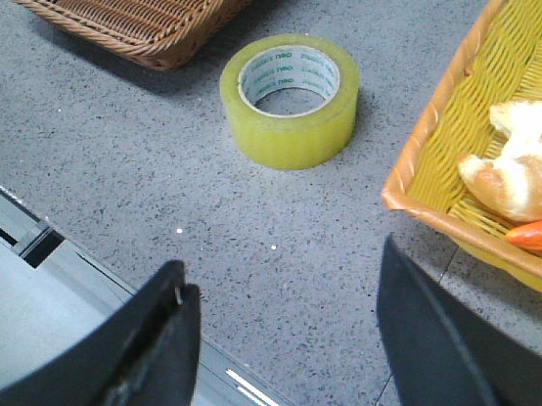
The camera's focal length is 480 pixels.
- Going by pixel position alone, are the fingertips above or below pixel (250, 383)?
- The fingertips appear above pixel (250, 383) in the photo.
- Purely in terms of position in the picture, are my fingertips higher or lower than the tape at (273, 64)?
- In the picture, the fingertips appear lower than the tape at (273, 64).
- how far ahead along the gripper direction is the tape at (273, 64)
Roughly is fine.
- Around 13 inches to go.
